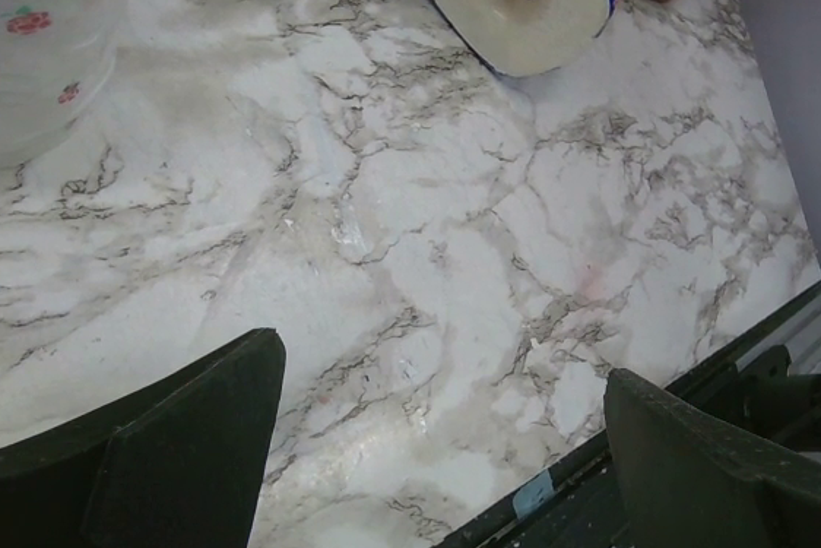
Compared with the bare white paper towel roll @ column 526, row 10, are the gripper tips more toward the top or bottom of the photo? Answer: bottom
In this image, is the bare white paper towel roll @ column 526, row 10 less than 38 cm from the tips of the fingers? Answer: yes
